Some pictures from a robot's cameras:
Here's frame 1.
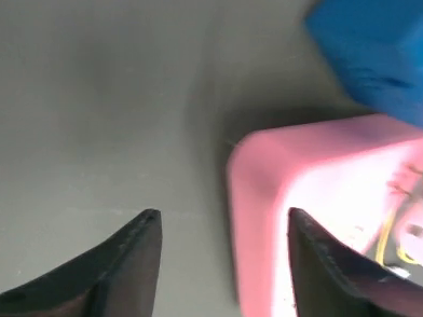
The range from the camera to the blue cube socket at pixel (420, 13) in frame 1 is 14.8 cm.
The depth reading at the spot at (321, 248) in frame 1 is 10.3 cm.
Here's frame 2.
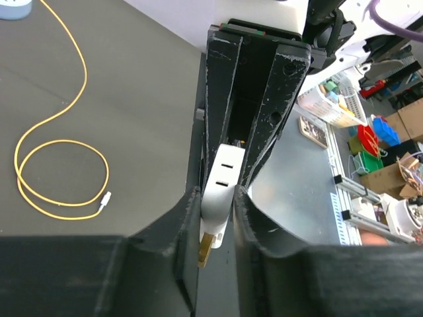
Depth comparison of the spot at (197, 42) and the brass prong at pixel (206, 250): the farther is the spot at (197, 42).
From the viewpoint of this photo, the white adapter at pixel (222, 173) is 14.9 cm away.
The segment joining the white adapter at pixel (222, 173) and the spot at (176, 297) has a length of 9.2 cm.
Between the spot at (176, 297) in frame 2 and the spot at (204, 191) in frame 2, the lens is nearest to the spot at (176, 297) in frame 2.
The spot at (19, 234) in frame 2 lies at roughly 31.2 cm from the camera.
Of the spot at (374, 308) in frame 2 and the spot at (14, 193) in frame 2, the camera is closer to the spot at (374, 308) in frame 2.
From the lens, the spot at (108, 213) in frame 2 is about 38.8 cm away.
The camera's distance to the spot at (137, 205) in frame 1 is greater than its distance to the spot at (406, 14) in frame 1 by 3.2 cm.
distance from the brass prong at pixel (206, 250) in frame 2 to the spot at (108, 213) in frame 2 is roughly 28.7 cm
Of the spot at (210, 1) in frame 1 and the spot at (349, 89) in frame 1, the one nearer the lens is the spot at (210, 1) in frame 1.
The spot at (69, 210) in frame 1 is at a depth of 17.0 cm.
